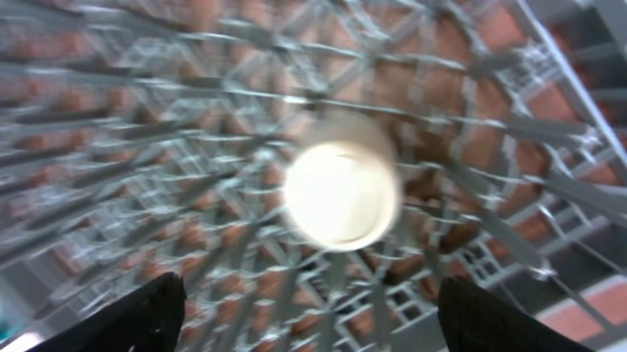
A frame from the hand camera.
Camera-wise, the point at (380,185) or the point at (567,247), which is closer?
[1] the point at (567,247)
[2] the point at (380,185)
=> [2]
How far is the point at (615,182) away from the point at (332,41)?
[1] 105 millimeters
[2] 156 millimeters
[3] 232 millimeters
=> [3]
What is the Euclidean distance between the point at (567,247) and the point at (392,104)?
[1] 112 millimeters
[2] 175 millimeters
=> [2]
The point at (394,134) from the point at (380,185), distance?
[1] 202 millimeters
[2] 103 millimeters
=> [2]
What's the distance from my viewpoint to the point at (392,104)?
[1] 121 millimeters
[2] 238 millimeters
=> [2]
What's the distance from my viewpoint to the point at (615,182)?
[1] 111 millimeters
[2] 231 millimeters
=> [2]
